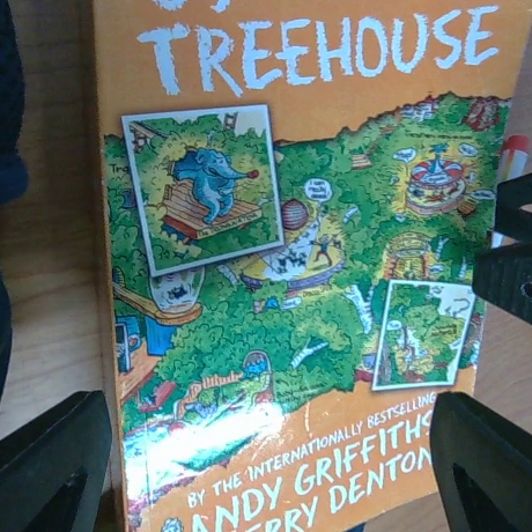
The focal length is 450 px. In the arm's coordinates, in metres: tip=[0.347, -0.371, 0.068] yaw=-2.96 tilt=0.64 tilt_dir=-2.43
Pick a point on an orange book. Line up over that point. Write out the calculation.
Orange book: pixel (301, 127)
Going straight down, the gripper lands at: (208, 373)
Error right in the picture: about 0.027 m
Error up in the picture: about 0.065 m
Picture right, in the arm's axes = (cos(yaw), sin(yaw)) = (cos(-2.96), sin(-2.96)) = (-0.984, -0.181)
Picture up, in the arm's axes = (-sin(yaw), cos(yaw)) = (0.181, -0.984)
Move = error right * picture right + error up * picture up = 0.027 * (-0.984, -0.181) + 0.065 * (0.181, -0.984) = (-0.015, -0.069) m
New position = tip + move = (0.347, -0.371) + (-0.015, -0.069) = (0.332, -0.440) m
Distance to move = sqrt((-0.015)^2 + (-0.069)^2) = 0.071 m
Lined up before moving (within 0.02 m)? 0.071 >= 0.02, so no
